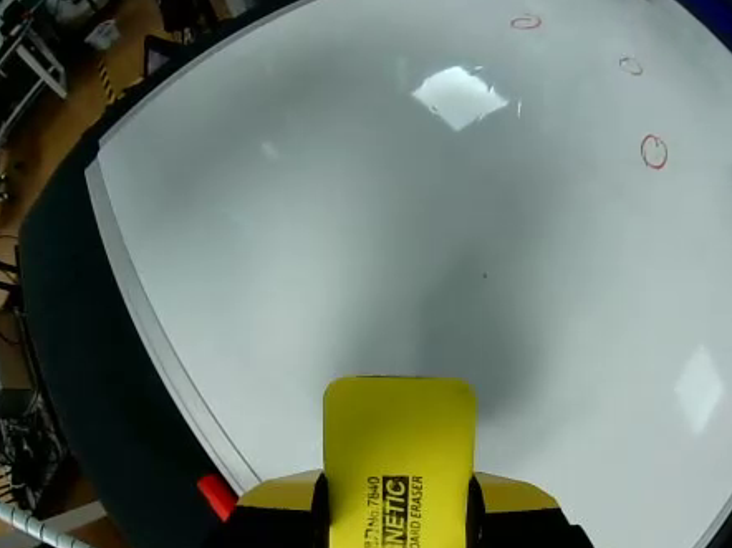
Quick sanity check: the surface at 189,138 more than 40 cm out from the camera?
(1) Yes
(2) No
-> (2)
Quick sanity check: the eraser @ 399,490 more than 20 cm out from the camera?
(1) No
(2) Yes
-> (1)
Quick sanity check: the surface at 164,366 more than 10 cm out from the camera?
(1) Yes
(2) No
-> (1)
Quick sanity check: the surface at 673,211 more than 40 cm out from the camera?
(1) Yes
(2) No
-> (2)
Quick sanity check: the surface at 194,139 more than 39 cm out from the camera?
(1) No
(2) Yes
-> (1)
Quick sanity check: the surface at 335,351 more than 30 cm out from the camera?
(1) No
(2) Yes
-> (1)
